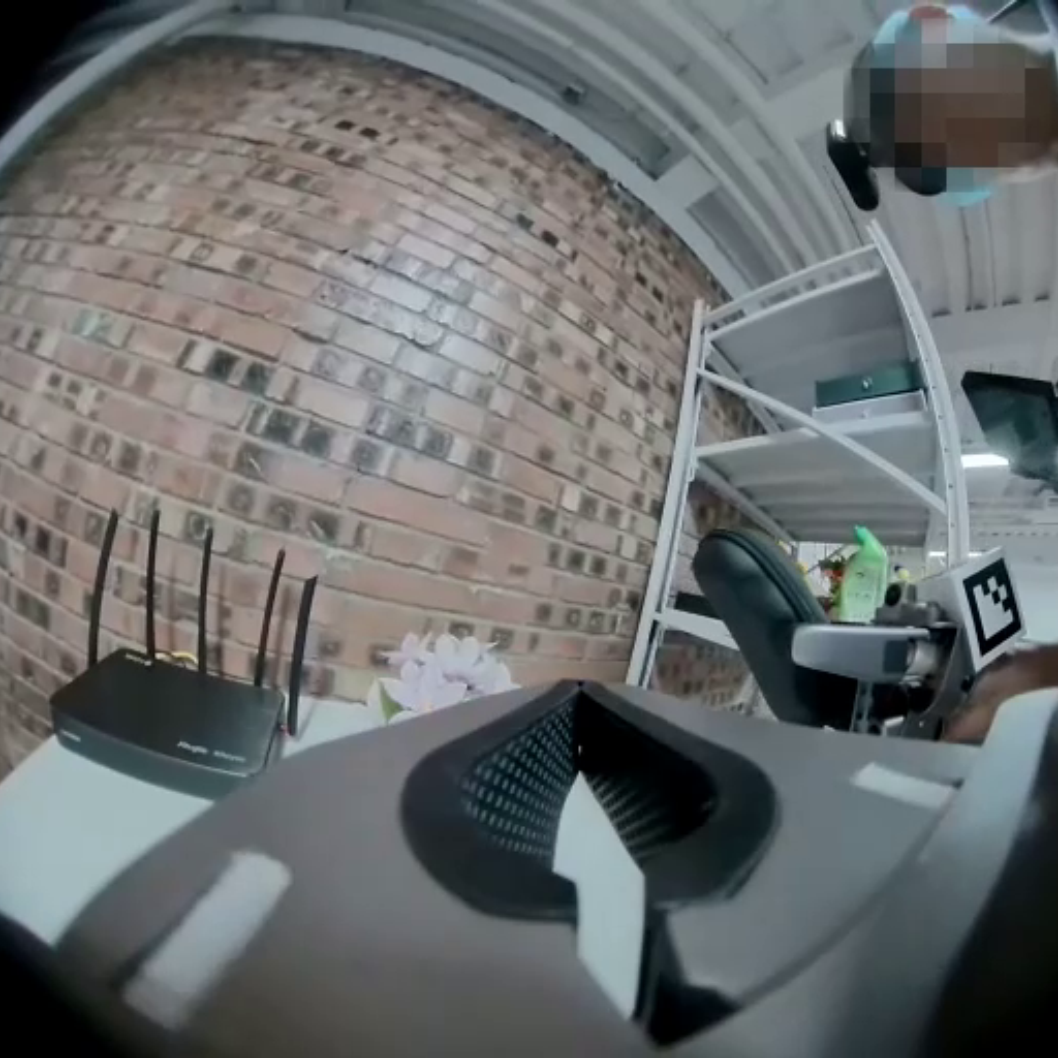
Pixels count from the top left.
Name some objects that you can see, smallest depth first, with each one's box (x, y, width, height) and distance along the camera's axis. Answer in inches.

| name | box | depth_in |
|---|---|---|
| black office chair | [692, 529, 166, 200] | 7.2 |
| white flower | [382, 659, 87, 54] | 9.6 |
| white flower | [469, 657, 48, 39] | 10.9 |
| white flower | [434, 634, 47, 48] | 11.5 |
| white flower | [386, 632, 46, 38] | 11.8 |

